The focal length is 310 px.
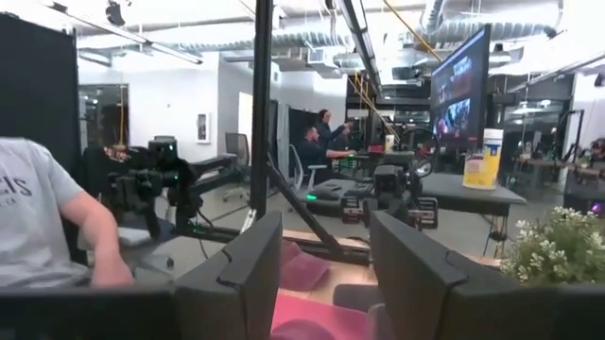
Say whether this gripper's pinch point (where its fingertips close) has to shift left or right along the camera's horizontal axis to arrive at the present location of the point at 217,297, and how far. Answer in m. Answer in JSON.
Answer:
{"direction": "left", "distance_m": 0.022}

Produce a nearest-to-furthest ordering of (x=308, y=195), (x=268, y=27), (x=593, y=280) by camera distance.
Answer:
1. (x=593, y=280)
2. (x=268, y=27)
3. (x=308, y=195)

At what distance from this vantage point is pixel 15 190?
0.83 m

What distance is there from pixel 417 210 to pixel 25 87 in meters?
1.88

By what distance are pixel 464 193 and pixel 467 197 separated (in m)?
0.04

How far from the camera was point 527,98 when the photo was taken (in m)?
5.05

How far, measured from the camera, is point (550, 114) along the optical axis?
496.4 centimetres

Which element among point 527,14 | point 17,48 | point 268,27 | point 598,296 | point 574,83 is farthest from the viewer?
point 574,83

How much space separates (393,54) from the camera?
16.526 ft

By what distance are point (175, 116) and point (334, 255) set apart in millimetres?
5343

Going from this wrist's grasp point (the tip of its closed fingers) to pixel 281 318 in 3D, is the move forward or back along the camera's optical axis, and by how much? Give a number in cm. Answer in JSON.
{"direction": "forward", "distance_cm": 35.3}

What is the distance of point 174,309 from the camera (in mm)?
34

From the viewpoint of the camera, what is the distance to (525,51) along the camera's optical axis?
484.3 centimetres

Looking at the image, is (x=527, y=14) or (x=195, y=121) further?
(x=195, y=121)

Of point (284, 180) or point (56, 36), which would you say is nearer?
point (284, 180)

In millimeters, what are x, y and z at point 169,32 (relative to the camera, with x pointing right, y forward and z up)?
(-2184, 5130, 2343)

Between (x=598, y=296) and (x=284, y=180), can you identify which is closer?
(x=598, y=296)

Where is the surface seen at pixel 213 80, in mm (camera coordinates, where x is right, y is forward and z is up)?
(-1526, 5416, 1608)

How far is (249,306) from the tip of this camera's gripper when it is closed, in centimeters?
5.4

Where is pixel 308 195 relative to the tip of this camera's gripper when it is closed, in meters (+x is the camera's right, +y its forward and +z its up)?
(0.026, 1.105, -0.078)

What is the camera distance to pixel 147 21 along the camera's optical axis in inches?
188.14

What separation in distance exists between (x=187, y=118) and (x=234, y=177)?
481.7 centimetres

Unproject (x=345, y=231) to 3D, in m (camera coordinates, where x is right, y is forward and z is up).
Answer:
(0.156, 1.044, -0.205)

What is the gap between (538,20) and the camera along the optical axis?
410.0 centimetres

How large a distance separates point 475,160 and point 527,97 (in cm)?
519.2

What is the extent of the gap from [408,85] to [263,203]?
4.89 metres

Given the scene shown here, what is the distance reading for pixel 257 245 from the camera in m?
0.07
